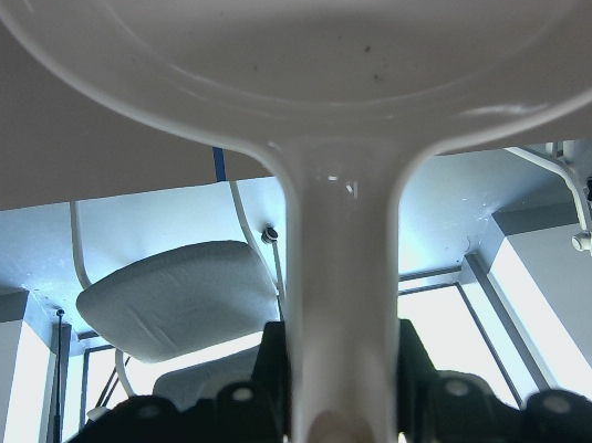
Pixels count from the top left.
- nearest pick (the spot at pixel (356,232), the spot at pixel (8,291)): The spot at pixel (356,232)
- viewer distance to the spot at pixel (443,54): 20 cm
- the spot at pixel (447,417) camera depth: 10 cm
- larger camera distance the spot at pixel (315,336) or the spot at pixel (237,124): The spot at pixel (237,124)
- the spot at pixel (259,46) camera distance: 19 cm
- Euclidean the spot at pixel (447,417)–the spot at pixel (8,291): 181 cm
- the spot at pixel (443,54) → the spot at pixel (237,124) length: 9 cm
